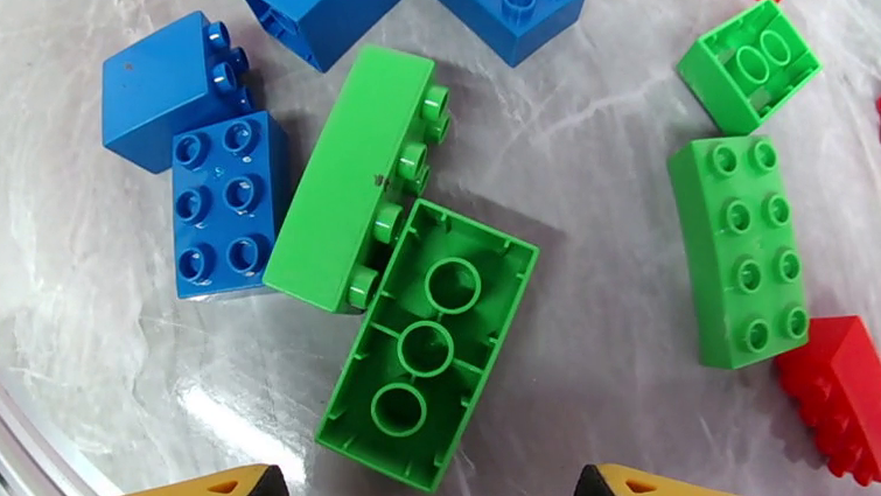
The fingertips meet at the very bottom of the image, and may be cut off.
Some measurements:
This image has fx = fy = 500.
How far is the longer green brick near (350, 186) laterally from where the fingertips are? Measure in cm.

It's 1.9 centimeters left.

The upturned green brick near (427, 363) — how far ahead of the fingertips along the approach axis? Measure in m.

Estimated 0.028 meters.

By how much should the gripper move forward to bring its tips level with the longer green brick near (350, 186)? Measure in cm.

Still 4.6 centimeters.

